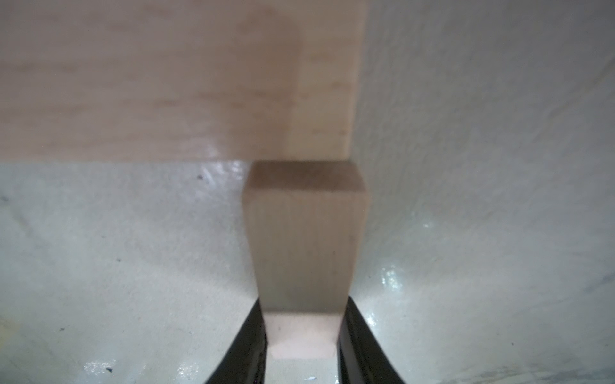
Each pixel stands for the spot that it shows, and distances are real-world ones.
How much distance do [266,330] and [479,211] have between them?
0.086 metres

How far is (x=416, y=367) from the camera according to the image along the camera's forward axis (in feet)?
0.475

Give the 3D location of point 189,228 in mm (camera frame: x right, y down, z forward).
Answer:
(-40, 13, 75)

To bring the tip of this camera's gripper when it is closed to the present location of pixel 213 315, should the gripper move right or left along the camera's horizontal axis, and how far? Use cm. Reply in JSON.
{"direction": "left", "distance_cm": 4.5}

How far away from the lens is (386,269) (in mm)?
88

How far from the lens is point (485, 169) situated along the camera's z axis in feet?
0.207

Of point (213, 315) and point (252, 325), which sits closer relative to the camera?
point (252, 325)

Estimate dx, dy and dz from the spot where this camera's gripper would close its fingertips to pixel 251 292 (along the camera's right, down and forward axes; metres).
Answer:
(-0.024, -0.008, 0.001)

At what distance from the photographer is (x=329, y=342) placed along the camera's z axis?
8.7 cm

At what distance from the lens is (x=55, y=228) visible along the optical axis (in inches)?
2.89

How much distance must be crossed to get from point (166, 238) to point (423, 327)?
0.130 m

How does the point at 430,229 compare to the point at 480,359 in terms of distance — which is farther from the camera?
the point at 480,359

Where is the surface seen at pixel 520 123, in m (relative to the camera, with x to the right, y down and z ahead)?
(0.056, -0.016, 0.056)

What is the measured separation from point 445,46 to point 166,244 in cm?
10.0

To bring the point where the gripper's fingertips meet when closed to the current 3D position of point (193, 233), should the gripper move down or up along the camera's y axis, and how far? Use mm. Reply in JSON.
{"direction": "up", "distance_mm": 37}

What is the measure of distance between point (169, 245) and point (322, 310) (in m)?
0.059

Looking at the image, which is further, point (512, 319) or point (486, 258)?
point (512, 319)

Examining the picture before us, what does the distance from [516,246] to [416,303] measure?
1.81 inches

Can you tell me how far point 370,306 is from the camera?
0.338 ft

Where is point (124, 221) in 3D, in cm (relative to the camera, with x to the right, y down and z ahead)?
(-6.1, 1.0, 7.2)

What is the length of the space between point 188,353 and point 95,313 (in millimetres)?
54

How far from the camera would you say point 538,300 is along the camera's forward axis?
10.2cm

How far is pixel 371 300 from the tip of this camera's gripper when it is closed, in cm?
3.1

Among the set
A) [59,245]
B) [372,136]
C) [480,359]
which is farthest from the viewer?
[480,359]

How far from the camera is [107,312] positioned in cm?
10.4

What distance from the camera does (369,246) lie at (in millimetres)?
81

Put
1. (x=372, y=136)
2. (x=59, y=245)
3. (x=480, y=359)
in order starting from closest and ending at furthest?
(x=372, y=136) < (x=59, y=245) < (x=480, y=359)
